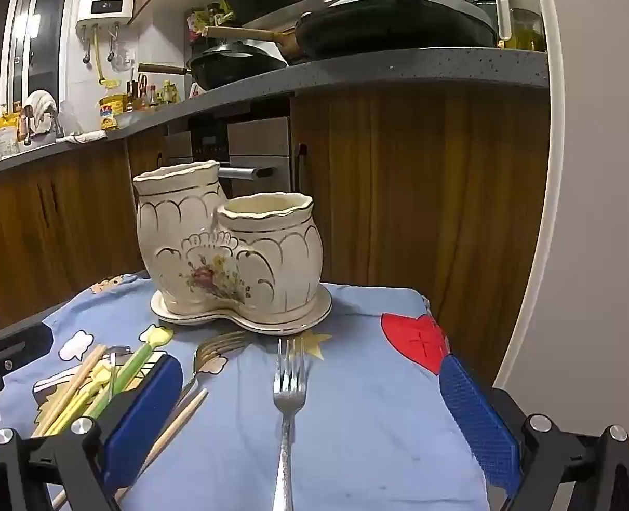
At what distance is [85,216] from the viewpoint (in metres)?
1.126

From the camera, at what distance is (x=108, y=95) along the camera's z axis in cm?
137.4

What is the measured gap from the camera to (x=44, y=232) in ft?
3.245

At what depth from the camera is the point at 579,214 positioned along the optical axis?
0.199m

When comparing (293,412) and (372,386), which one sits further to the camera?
(372,386)

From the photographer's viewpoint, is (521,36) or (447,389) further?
(521,36)

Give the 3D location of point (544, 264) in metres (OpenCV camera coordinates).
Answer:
(0.210, 0.006, 0.237)

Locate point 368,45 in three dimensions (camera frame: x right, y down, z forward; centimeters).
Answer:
(7.6, -29.4, 37.4)

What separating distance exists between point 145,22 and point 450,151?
1.978 metres

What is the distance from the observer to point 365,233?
50.6 cm

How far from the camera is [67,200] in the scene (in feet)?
3.418

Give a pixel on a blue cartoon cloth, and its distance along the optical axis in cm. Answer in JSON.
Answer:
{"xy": [364, 449], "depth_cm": 16.8}

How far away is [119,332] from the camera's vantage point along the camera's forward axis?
283mm

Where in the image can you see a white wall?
(624,189)

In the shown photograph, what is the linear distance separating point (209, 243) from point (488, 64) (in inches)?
13.86

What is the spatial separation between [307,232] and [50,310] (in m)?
1.450

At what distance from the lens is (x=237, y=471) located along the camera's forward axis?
15.4 cm

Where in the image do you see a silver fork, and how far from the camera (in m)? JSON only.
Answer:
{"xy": [286, 449], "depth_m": 0.169}

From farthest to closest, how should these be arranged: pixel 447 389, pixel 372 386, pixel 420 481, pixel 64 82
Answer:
1. pixel 64 82
2. pixel 372 386
3. pixel 420 481
4. pixel 447 389

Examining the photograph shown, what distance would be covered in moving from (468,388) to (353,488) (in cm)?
10.7
